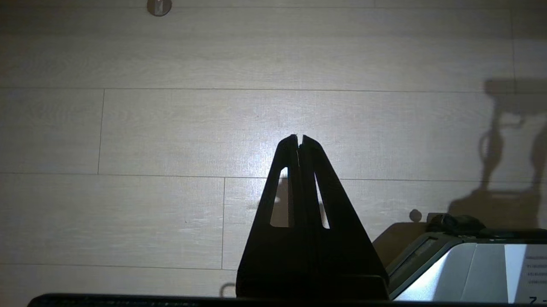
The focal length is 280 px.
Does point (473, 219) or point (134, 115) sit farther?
point (134, 115)

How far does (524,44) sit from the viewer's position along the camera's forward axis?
2.022ft

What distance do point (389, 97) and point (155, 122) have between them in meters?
0.53

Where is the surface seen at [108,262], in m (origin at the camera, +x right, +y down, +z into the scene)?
(-0.363, 0.234, 0.605)

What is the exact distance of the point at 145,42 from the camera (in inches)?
25.21

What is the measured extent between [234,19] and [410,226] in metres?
0.60

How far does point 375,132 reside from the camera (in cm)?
61.1

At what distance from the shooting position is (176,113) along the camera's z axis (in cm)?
62.6

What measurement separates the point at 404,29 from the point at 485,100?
0.24 m

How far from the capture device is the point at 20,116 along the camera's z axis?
0.64 m

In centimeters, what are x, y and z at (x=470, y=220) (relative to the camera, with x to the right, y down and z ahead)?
(33.8, 11.1, 47.5)

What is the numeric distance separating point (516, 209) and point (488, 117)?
0.674 feet

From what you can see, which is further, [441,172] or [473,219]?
[441,172]

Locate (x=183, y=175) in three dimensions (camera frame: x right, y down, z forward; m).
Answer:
(-0.199, 0.041, 0.614)

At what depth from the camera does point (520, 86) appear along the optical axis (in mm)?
609

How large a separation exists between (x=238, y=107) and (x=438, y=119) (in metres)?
0.44

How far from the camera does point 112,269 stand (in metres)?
0.60

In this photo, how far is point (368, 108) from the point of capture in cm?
61.6

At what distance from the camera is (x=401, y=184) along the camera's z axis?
60.0cm

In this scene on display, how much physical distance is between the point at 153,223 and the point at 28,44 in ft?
1.69
